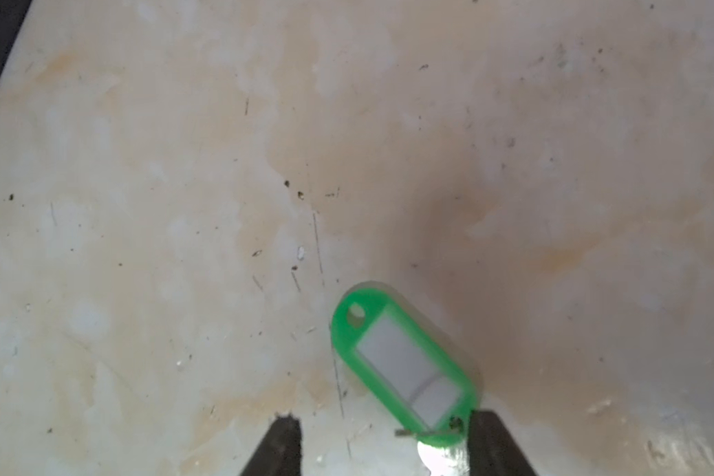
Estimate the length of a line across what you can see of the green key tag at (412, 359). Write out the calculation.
Physical size ≈ 2.2 cm
Opposite edges: (375, 393), (433, 341)
Size in pixels = √((433 − 375)² + (393 − 341)²) = 78 px
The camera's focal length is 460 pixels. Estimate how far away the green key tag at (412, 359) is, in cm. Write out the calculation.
Depth = focal length × physical size / size in pixels = 460 × 2.2 / 78 = 13.0 cm
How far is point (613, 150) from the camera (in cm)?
12.4
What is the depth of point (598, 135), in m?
0.125
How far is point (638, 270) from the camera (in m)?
0.122
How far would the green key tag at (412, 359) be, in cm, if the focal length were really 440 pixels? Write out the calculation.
Depth = focal length × physical size / size in pixels = 440 × 2.2 / 78 = 12.4 cm
